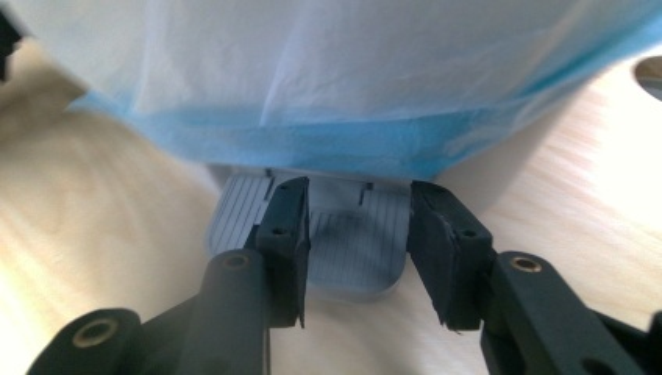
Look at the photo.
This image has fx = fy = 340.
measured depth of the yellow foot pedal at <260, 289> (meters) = no yellow foot pedal in view
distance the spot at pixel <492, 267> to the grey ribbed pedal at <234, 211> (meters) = 0.095
